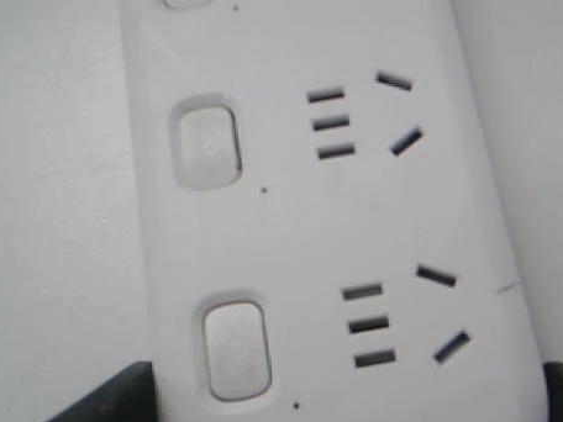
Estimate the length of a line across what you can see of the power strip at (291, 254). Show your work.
Actual size ≈ 7.6 cm
Edges: (145, 273), (506, 227)
Size in the image = √((506 - 145)² + (273 - 227)²) = 364 px
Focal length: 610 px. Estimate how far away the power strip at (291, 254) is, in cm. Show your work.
Depth = focal length × actual size / size in the image = 610 × 7.6 / 364 = 12.7 cm
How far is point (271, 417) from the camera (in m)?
0.116
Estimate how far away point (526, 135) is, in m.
0.158
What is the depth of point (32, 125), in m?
0.161
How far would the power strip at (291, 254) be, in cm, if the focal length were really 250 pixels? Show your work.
Depth = focal length × actual size / size in the image = 250 × 7.6 / 364 = 5.2 cm
